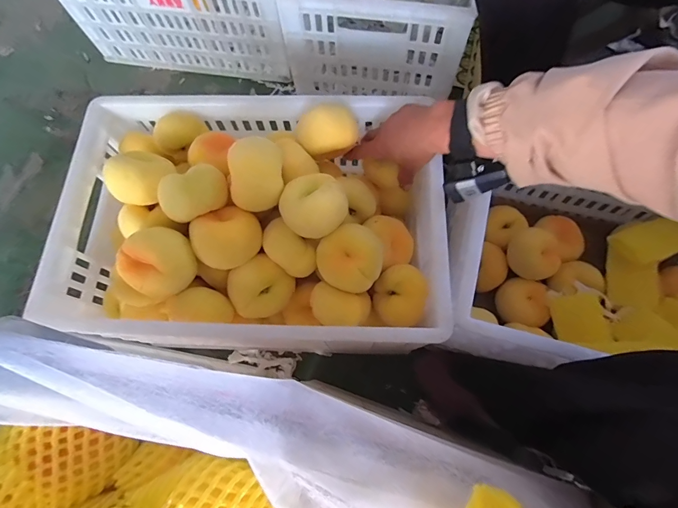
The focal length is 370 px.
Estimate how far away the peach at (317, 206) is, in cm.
42.4
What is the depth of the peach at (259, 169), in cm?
43.2
